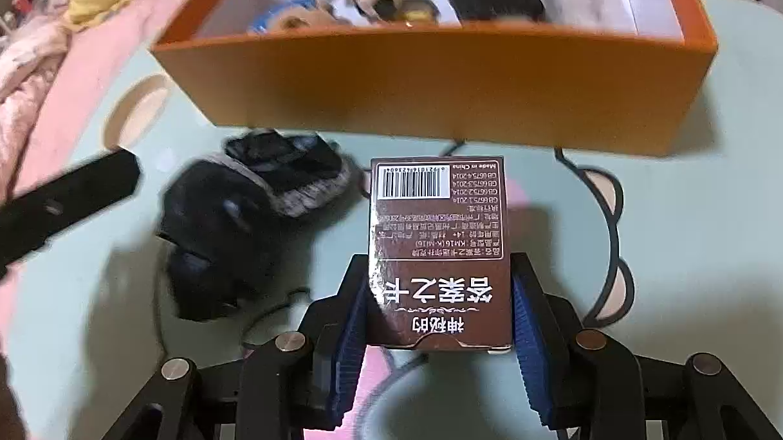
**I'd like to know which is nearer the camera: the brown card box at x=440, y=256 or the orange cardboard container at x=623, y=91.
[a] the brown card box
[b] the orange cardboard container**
a

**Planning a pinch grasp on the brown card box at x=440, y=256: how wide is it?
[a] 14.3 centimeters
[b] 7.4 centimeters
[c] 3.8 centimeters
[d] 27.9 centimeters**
c

